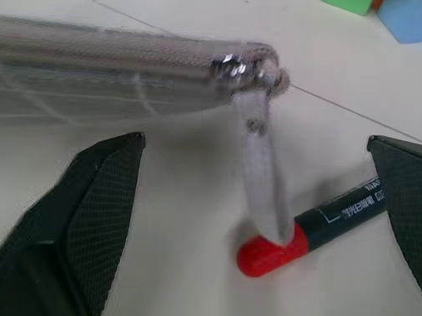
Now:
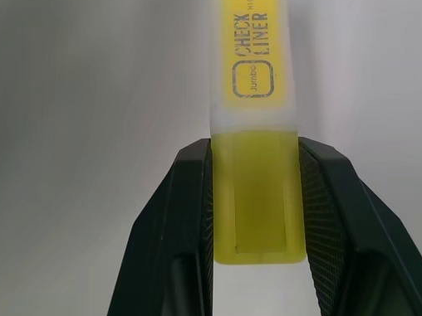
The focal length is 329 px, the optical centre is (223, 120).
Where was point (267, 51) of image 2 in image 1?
moved
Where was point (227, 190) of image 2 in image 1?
moved
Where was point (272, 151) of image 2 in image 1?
moved
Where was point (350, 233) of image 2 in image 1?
on the gripper
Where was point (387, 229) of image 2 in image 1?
on the gripper
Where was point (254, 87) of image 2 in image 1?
moved
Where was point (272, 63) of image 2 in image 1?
moved
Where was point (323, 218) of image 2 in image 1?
on the gripper
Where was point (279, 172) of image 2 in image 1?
moved
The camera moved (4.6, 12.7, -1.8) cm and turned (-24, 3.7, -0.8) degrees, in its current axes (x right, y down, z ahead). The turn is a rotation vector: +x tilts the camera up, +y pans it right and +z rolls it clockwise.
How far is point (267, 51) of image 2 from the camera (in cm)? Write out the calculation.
Match in image 1: it moved, so can't triangulate
Depth by eye ≈ 9.5 cm
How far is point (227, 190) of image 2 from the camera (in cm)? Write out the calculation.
Match in image 1: it moved, so can't triangulate
Depth by eye ≈ 8.5 cm
